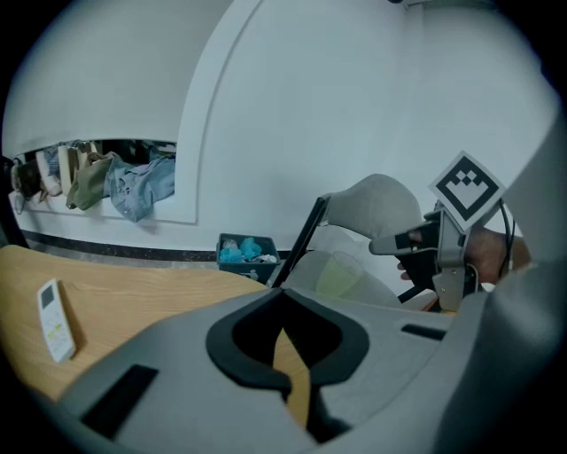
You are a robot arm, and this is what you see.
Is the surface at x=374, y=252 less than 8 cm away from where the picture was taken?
no
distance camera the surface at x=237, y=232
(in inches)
28 in
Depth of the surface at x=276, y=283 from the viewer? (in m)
0.36 m
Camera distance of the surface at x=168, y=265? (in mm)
613 mm
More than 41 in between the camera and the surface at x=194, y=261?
no
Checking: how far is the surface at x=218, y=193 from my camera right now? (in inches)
22 in
